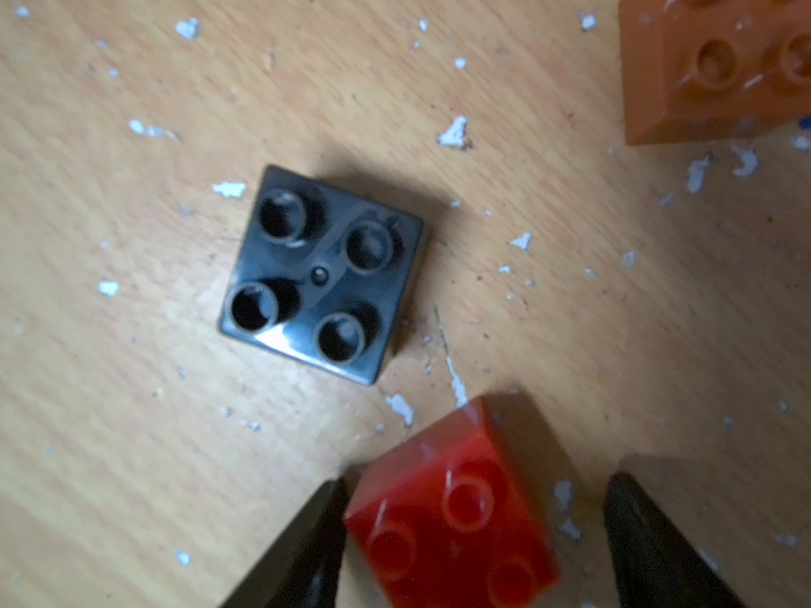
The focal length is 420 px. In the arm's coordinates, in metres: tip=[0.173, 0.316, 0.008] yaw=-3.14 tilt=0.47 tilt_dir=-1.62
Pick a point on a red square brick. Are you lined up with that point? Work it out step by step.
Red square brick: at (454, 530)
Spot straight below the gripper: (468, 499)
Gap right in the image ≈ -0.003 m
Gap up in the image ≈ 0.004 m
Image right, in the arm's axes = (cos(yaw), sin(yaw)) = (cos(-3.14), sin(-3.14)) = (-1.000, -0.002)
Image up, in the arm's axes = (-sin(yaw), cos(yaw)) = (0.002, -1.000)
Move = gap right × image right + gap up × image up = -0.003 × (-1.000, -0.002) + 0.004 × (0.002, -1.000) = (0.003, -0.004) m
Target = tip + move = (0.173, 0.316) + (0.003, -0.004) = (0.176, 0.312) m
Length of the move = √(0.003² + (-0.004)²) = 0.005 m
Lined up (within 0.02 m)? 0.005 < 0.02, so yes
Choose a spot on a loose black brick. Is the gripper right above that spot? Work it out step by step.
Loose black brick: at (321, 273)
Spot straight below the gripper: (468, 499)
Gap right in the image ≈ -0.028 m
Gap up in the image ≈ 0.048 m
Image right, in the arm's axes = (cos(yaw), sin(yaw)) = (cos(-3.14), sin(-3.14)) = (-1.000, -0.002)
Image up, in the arm's axes = (-sin(yaw), cos(yaw)) = (0.002, -1.000)
Move = gap right × image right + gap up × image up = -0.028 × (-1.000, -0.002) + 0.048 × (0.002, -1.000) = (0.028, -0.048) m
Target = tip + move = (0.173, 0.316) + (0.028, -0.048) = (0.201, 0.268) m
Length of the move = √(0.028² + (-0.048)²) = 0.056 m
Lined up (within 0.02 m)? 0.056 ≥ 0.02, so no
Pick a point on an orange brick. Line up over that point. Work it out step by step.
Orange brick: at (723, 35)
Spot straight below the gripper: (468, 499)
Gap right in the image ≈ 0.044 m
Gap up in the image ≈ 0.088 m
Image right, in the arm's axes = (cos(yaw), sin(yaw)) = (cos(-3.14), sin(-3.14)) = (-1.000, -0.002)
Image up, in the arm's axes = (-sin(yaw), cos(yaw)) = (0.002, -1.000)
Move = gap right × image right + gap up × image up = 0.044 × (-1.000, -0.002) + 0.088 × (0.002, -1.000) = (-0.044, -0.088) m
Target = tip + move = (0.173, 0.316) + (-0.044, -0.088) = (0.129, 0.228) m
Length of the move = √((-0.044)² + (-0.088)²) = 0.098 m
Lined up before the move (within 0.02 m)? 0.098 ≥ 0.02, so no
